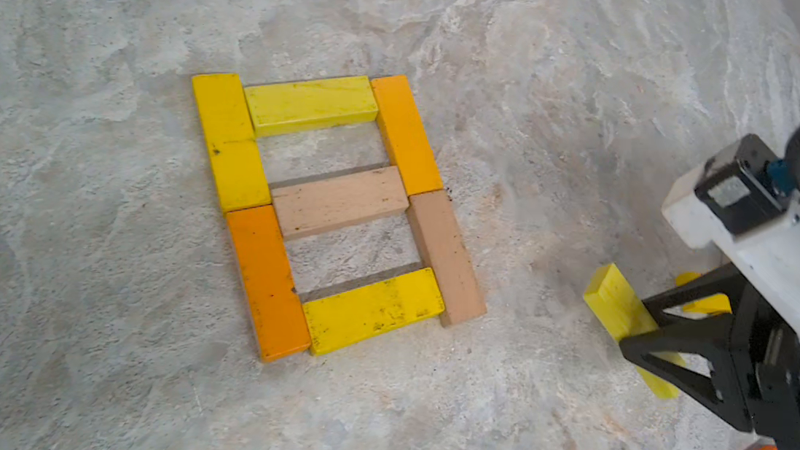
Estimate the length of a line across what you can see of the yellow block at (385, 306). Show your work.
True size ≈ 8.5 cm
Endpoints: (309, 329), (439, 291)
Apparent size = √((439 - 309)² + (329 - 291)²) = 135 px
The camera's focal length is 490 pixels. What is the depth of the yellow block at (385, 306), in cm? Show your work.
Depth = focal length · true size / apparent size = 490 · 8.5 / 135 = 30.9 cm
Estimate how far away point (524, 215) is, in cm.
38.7
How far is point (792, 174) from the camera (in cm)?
20.6
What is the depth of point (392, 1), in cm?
40.7
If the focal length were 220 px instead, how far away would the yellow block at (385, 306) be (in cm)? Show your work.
Depth = focal length · true size / apparent size = 220 · 8.5 / 135 = 13.9 cm
